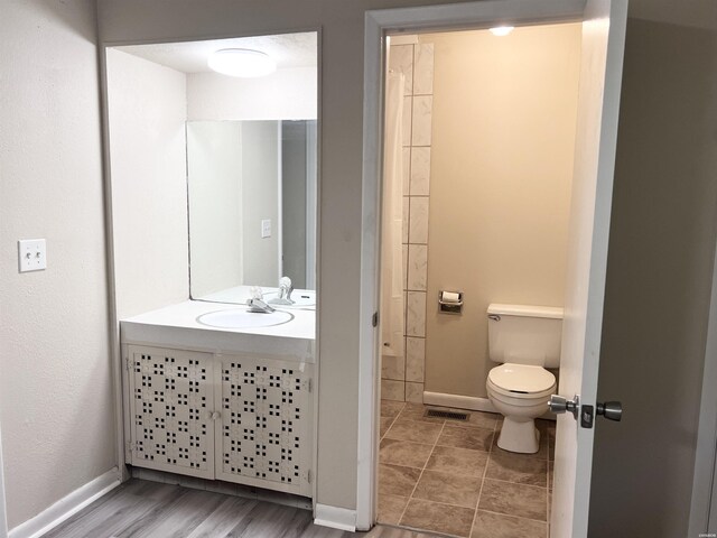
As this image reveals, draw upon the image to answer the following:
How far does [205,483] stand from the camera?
258 cm

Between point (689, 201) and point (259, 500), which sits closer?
point (689, 201)

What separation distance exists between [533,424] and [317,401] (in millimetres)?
1402

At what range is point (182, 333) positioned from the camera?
246 cm

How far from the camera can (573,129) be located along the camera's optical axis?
314 centimetres

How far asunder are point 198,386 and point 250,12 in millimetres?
1553

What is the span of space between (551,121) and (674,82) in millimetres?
1474

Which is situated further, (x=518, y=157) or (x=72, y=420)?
(x=518, y=157)

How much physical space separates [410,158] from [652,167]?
5.99 feet

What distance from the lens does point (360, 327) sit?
217 centimetres

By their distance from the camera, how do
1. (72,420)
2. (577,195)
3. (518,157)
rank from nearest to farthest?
(577,195) < (72,420) < (518,157)

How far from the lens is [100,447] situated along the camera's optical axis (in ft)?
8.20

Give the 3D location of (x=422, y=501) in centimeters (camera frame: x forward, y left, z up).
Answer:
(251, -29, -104)

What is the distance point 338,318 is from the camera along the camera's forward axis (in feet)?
7.21

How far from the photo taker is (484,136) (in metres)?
3.32

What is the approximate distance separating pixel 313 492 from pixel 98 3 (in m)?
2.22

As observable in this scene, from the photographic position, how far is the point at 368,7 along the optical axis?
2020 mm

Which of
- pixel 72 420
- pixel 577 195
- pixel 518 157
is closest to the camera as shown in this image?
pixel 577 195

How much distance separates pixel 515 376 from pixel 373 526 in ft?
3.82

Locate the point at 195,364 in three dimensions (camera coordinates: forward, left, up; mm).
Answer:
(2455, 711, -418)

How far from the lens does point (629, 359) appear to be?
186 cm

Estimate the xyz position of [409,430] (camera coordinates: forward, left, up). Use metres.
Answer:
(3.29, -0.30, -0.94)

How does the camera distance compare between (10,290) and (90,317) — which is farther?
(90,317)
